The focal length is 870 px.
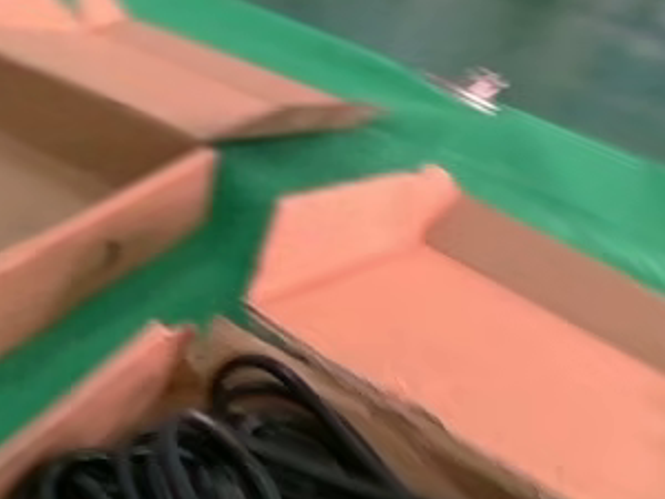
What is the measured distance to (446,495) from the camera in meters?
0.34

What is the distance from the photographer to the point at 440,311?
453 millimetres

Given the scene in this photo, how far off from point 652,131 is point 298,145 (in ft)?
6.61

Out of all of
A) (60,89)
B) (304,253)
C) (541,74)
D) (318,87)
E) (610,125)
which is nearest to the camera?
(304,253)

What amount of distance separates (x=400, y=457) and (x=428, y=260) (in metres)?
0.17

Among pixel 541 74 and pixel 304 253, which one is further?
pixel 541 74

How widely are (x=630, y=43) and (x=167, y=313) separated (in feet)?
9.28

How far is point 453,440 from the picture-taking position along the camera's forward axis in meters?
0.35

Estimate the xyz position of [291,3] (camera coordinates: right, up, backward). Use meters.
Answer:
(-0.131, 0.793, -2.780)

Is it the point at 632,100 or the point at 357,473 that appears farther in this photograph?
the point at 632,100

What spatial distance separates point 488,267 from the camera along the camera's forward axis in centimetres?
50.8

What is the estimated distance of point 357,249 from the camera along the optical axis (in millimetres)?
470

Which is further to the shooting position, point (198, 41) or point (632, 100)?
point (632, 100)

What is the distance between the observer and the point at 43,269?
1.284 ft

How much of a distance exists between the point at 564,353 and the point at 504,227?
10.5cm

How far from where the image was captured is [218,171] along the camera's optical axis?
1.796 ft

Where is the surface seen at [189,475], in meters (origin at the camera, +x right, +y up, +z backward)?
(-0.049, -0.078, -0.306)

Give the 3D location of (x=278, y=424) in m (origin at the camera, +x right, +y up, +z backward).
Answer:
(-0.022, -0.071, -0.355)

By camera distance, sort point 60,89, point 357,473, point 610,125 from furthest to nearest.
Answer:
point 610,125
point 60,89
point 357,473

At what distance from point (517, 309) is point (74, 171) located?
0.899 ft

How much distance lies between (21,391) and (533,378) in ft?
0.77

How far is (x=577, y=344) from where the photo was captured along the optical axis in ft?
1.50

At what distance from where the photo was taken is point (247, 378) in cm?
36.9
